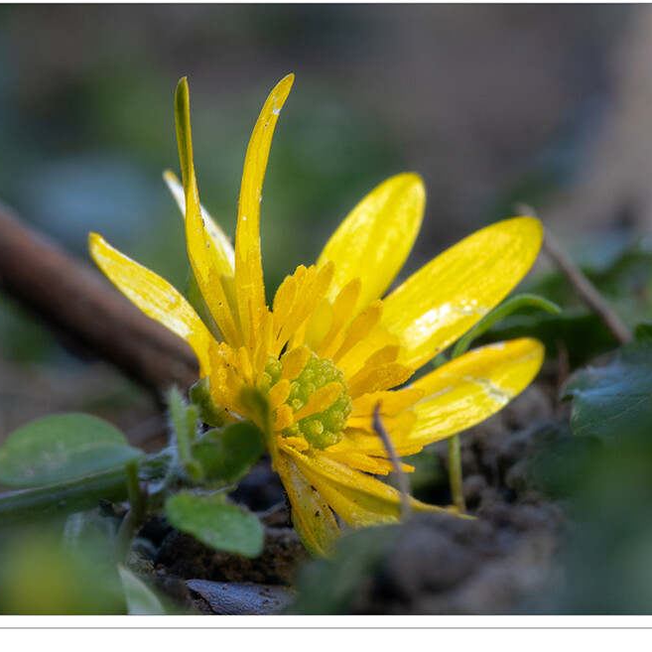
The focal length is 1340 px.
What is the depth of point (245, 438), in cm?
8.2
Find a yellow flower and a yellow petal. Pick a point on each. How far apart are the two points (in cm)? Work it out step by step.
Yellow flower: pixel (339, 333), depth: about 9.6 cm
Yellow petal: pixel (197, 226), depth: about 9.0 cm
Offset in the image plane: about 1.2 cm
Depth offset = 9.6 - 9.0 = 0.6 cm
Total distance = sqrt(offset in the image plane^2 + depth offset^2) = sqrt(1.2^2 + 0.6^2) = 1.3 cm
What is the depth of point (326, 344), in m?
0.096
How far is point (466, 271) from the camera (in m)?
0.104
